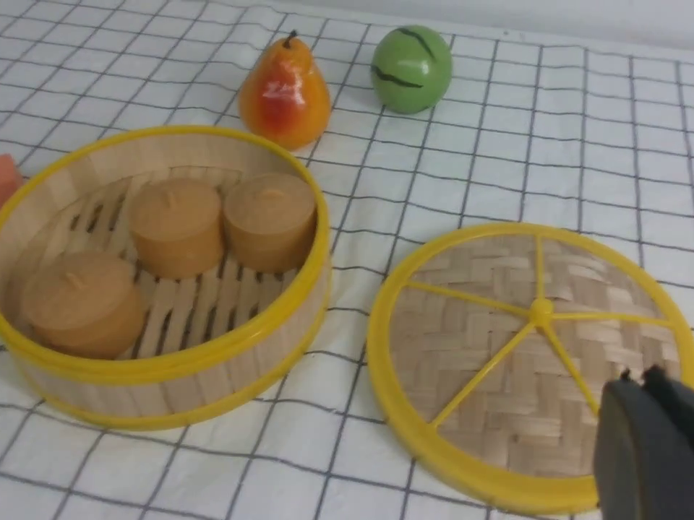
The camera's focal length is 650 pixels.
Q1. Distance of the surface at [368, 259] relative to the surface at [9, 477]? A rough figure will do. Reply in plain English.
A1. Roughly 28 cm in a straight line.

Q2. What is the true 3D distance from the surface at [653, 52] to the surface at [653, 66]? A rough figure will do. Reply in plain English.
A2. They're about 3 cm apart.

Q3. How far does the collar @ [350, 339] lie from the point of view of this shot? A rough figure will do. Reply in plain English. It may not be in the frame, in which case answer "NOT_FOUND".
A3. NOT_FOUND

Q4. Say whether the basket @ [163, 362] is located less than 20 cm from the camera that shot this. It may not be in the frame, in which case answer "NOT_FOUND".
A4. no

